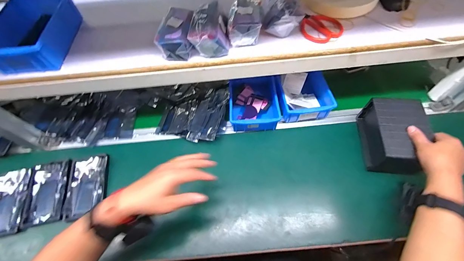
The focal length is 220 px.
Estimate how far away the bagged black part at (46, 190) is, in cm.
55.2
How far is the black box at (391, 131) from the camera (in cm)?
52.8
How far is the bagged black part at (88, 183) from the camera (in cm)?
55.4
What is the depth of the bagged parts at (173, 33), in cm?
45.2
